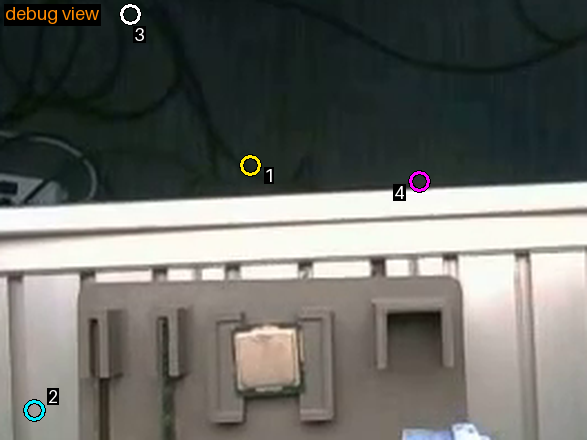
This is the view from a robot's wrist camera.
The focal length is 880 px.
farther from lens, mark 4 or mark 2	mark 4
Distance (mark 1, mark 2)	0.9 m
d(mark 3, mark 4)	0.5 m
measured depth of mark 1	1.4 m
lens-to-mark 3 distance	1.4 m
